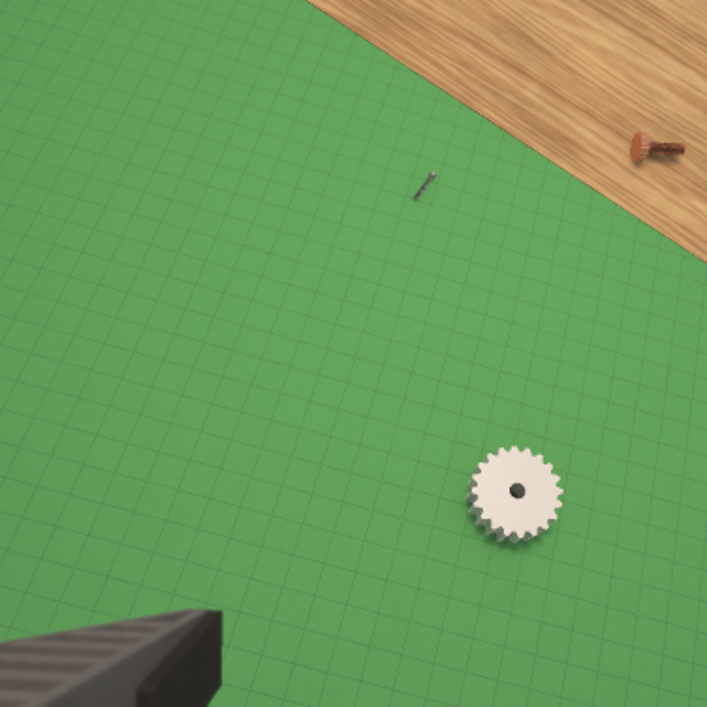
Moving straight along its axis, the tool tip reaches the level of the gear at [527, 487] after 277 mm.
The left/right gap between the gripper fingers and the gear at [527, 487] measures 40 mm to the right.
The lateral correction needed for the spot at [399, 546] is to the left.
